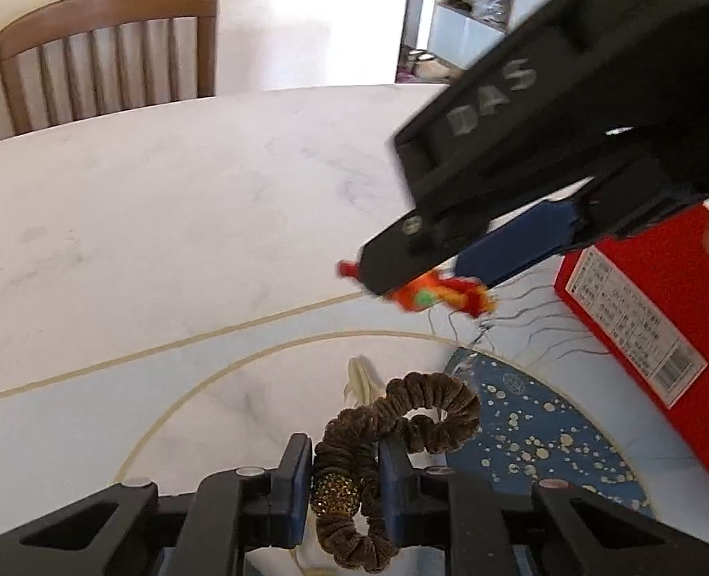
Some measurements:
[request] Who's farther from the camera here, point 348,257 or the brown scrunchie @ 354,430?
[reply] Point 348,257.
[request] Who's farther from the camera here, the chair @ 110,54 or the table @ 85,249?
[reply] The chair.
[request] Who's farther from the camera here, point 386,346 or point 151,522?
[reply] Point 386,346.
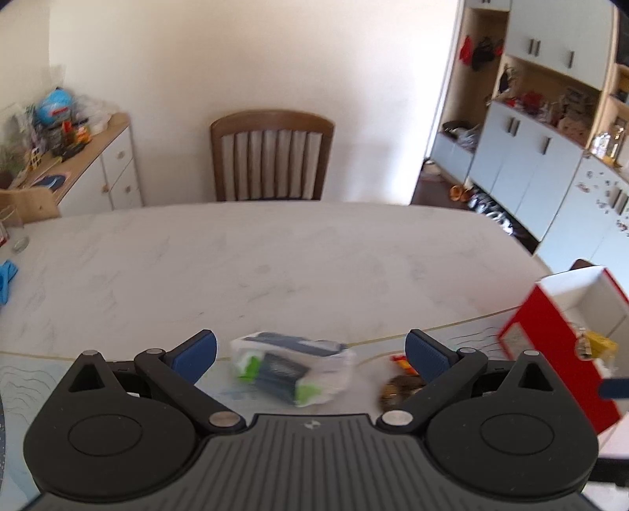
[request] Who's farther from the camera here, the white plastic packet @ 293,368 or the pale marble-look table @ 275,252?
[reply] The pale marble-look table.
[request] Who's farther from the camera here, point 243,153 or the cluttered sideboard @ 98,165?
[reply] Point 243,153.
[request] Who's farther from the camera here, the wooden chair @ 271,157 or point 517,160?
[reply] Point 517,160.
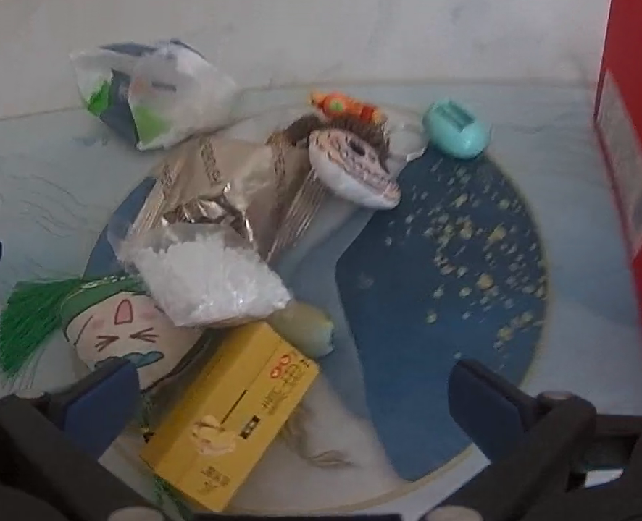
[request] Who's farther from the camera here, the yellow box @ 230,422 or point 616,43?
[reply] Point 616,43.
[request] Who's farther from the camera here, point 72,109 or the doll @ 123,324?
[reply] Point 72,109.
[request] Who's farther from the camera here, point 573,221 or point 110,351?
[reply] Point 573,221.
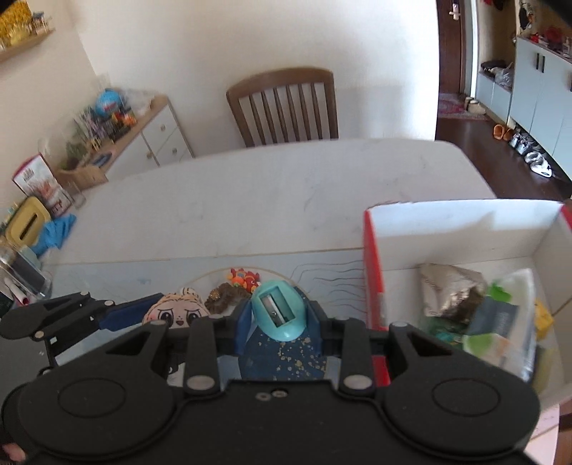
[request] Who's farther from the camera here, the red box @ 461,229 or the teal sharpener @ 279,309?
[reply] The red box.
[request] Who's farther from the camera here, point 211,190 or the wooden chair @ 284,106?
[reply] The wooden chair @ 284,106.
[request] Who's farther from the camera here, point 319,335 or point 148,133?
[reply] Point 148,133.
